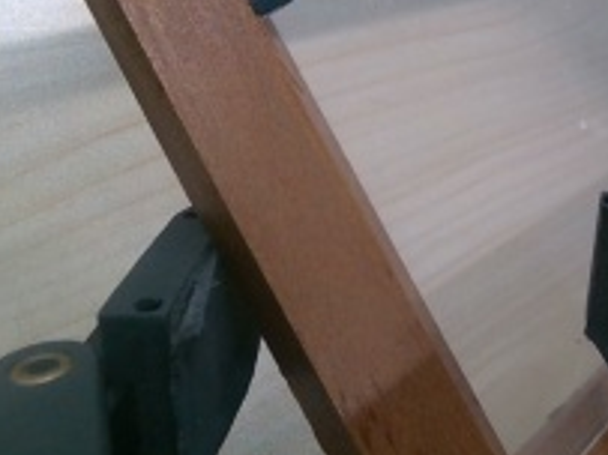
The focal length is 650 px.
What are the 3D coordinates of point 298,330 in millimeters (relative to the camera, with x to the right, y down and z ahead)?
(0, 12, 78)

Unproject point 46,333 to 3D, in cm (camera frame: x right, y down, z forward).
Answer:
(-5.1, 2.1, 13.6)

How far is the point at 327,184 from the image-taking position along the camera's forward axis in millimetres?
84

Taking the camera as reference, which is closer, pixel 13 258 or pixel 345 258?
pixel 345 258

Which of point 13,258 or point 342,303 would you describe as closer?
point 342,303

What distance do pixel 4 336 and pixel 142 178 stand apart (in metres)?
0.049

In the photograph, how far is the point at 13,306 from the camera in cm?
13.7

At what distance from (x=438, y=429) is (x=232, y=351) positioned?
0.028 metres

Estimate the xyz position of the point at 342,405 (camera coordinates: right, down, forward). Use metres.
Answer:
(0.005, 0.021, 0.078)

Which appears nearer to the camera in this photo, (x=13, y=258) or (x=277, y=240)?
(x=277, y=240)

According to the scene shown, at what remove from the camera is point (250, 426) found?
138mm

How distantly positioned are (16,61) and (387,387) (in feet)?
0.453

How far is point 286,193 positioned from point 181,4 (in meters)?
0.028

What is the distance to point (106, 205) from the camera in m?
0.157

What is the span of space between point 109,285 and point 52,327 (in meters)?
0.014

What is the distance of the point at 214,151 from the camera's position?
0.261ft

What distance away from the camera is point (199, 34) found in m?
0.083

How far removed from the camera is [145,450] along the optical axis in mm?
71

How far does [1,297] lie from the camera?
137mm

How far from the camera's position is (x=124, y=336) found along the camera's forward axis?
0.228 ft
